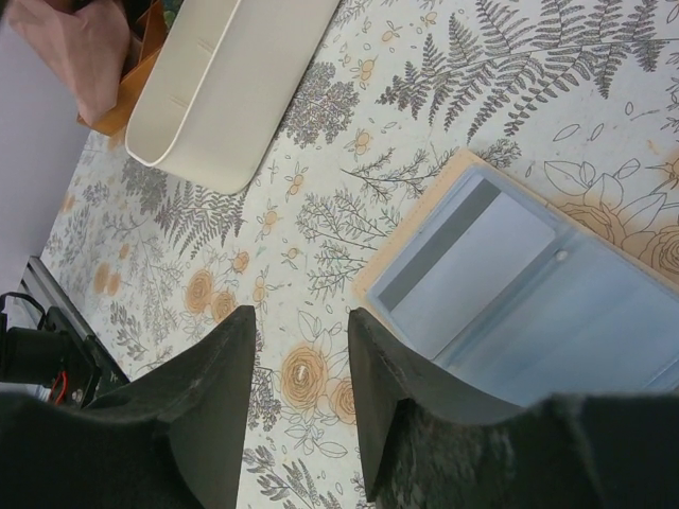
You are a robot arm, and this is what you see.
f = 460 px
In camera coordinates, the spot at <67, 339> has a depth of 515 millimeters.
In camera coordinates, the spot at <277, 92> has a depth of 365 millimeters.
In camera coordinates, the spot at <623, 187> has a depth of 211 millimeters.
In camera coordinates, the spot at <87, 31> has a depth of 494 millimeters.
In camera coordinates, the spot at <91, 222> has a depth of 598 millimeters.
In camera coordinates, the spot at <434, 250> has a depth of 250 millimeters.
